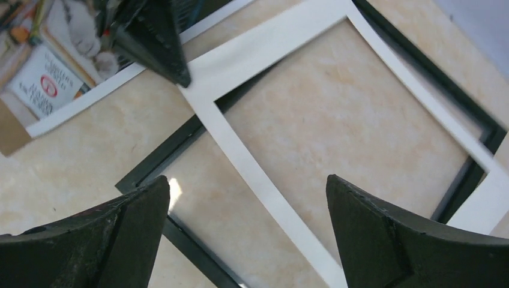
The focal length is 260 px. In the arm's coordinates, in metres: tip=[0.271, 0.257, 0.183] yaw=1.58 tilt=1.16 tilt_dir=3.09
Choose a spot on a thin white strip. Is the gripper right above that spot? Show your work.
Thin white strip: pixel (48, 123)
Going straight down, the gripper lands at: (227, 203)
Gap right in the picture ≈ -0.204 m
Gap up in the picture ≈ 0.083 m
Picture right, in the arm's axes = (cos(yaw), sin(yaw)) = (cos(1.58), sin(1.58)) = (-0.009, 1.000)
Picture up, in the arm's axes = (-sin(yaw), cos(yaw)) = (-1.000, -0.009)
Move = gap right * picture right + gap up * picture up = -0.204 * (-0.009, 1.000) + 0.083 * (-1.000, -0.009) = (-0.081, -0.205) m
Target = tip + move = (0.271, 0.257) + (-0.081, -0.205) = (0.190, 0.052) m
Distance to move = sqrt((-0.081)^2 + (-0.205)^2) = 0.220 m
Lined up (within 0.02 m)? 0.220 >= 0.02, so no
